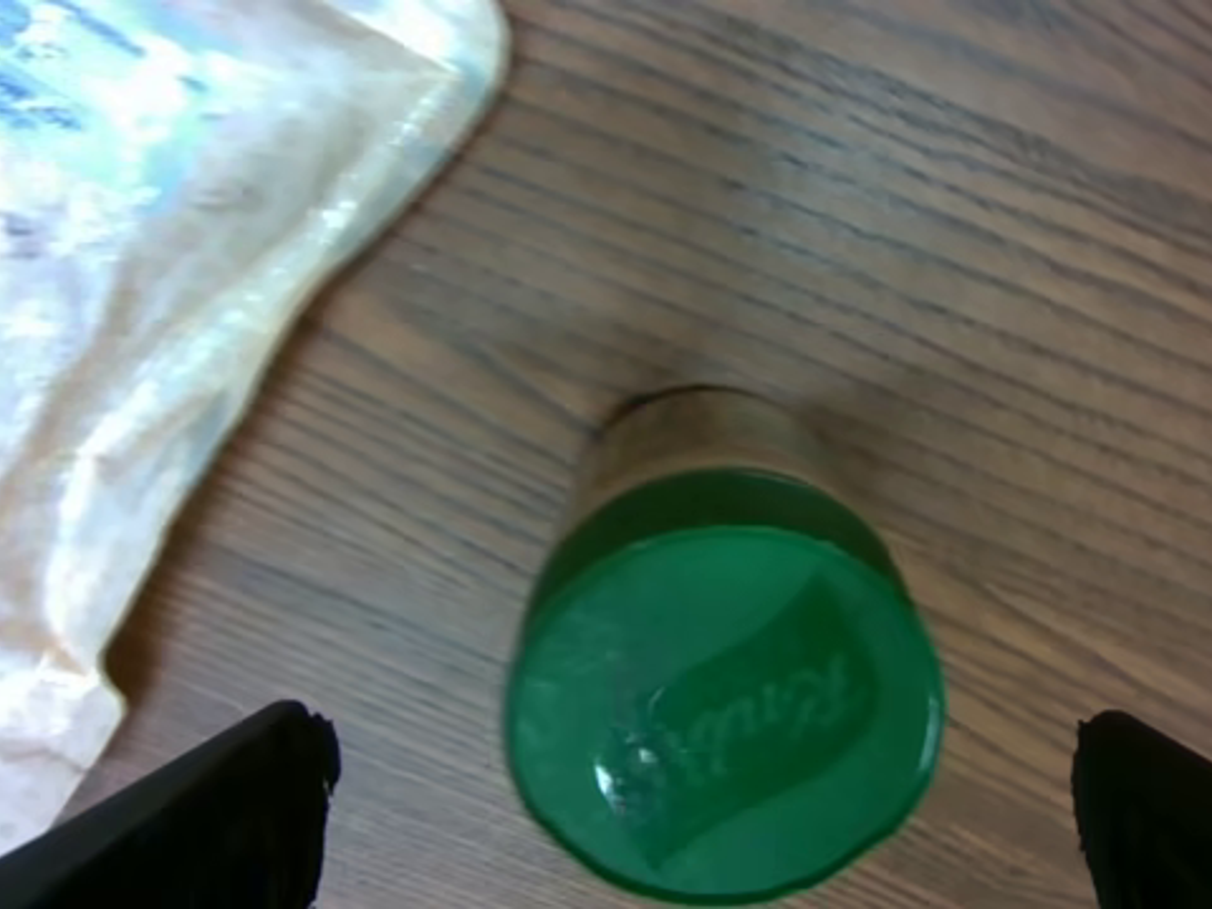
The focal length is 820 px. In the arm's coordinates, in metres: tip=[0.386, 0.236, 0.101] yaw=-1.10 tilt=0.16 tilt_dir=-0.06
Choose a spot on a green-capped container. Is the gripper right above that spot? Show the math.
Green-capped container: pixel (730, 695)
Where the gripper would land: (707, 654)
Offset right in the image ≈ 0.004 m
Offset up in the image ≈ -0.006 m
Image right, in the arm's axes = (cos(yaw), sin(yaw)) = (cos(-1.10), sin(-1.10)) = (0.454, -0.891)
Image up, in the arm's axes = (-sin(yaw), cos(yaw)) = (0.891, 0.454)
Move = offset right × image right + offset up × image up = 0.004 × (0.454, -0.891) + (-0.006) × (0.891, 0.454) = (-0.004, -0.006) m
Goal = tip + move = (0.386, 0.236) + (-0.004, -0.006) = (0.382, 0.230) m
Distance to move = √((-0.004)² + (-0.006)²) = 0.007 m
Lined up (within 0.02 m)? 0.007 < 0.02, so yes
